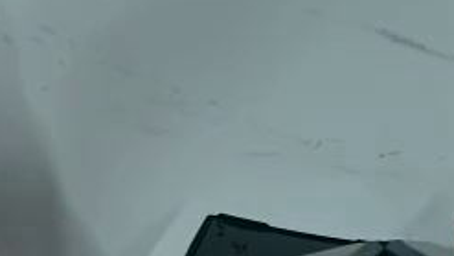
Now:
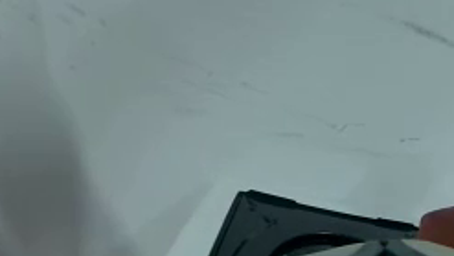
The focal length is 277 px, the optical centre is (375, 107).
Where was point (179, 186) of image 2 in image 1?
[152, 209]
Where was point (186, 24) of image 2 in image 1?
[151, 42]
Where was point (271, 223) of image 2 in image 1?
[240, 249]
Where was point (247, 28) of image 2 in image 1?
[212, 44]
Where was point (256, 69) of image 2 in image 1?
[223, 86]
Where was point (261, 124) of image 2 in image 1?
[231, 143]
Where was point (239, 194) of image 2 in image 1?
[209, 218]
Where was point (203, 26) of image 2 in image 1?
[168, 44]
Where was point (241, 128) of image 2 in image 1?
[211, 148]
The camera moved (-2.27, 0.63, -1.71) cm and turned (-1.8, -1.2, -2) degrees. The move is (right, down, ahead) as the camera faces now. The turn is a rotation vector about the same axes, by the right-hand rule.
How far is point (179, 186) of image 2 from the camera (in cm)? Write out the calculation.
Same point in image 1: (152, 209)
Lens distortion: too large to triangulate
Estimated depth ~ 30.2 cm
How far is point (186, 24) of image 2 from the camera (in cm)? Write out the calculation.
Same point in image 1: (151, 42)
Lens distortion: too large to triangulate
Estimated depth ~ 26.8 cm
